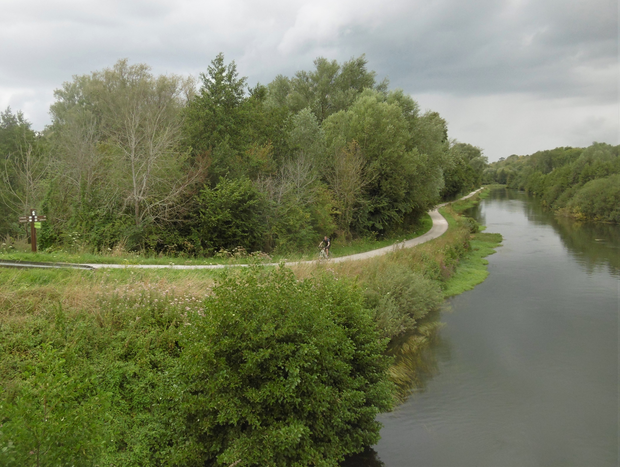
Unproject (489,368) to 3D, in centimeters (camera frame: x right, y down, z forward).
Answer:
(507, 381, 1211)

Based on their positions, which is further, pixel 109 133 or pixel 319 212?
pixel 109 133

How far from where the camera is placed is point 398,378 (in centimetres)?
1115

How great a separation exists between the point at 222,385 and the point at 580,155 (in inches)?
2908

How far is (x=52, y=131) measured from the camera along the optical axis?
3344 cm

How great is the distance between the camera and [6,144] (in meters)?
30.1

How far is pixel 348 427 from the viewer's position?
681 centimetres

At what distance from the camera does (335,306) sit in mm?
7785

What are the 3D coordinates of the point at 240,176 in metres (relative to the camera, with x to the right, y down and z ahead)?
(-3.19, -2.63, 19.75)

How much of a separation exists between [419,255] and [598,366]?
333 inches

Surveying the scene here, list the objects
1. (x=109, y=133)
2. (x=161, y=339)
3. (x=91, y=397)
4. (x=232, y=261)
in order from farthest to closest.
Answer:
(x=109, y=133)
(x=232, y=261)
(x=161, y=339)
(x=91, y=397)

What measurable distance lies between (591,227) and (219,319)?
147 ft

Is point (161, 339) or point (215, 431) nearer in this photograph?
point (215, 431)

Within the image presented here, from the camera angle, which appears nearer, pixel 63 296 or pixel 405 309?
pixel 63 296

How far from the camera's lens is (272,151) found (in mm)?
24844

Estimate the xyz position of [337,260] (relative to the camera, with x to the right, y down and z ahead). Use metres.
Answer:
(1.13, 1.10, 17.64)

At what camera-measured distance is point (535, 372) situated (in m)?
11.9

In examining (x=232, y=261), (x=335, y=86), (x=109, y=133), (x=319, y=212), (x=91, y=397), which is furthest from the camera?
(x=335, y=86)

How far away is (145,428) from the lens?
689cm

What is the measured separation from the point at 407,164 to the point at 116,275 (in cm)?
2095

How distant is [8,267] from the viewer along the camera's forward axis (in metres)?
9.96

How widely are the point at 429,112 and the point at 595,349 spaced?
76.5 ft

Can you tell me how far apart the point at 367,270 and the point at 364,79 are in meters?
27.2
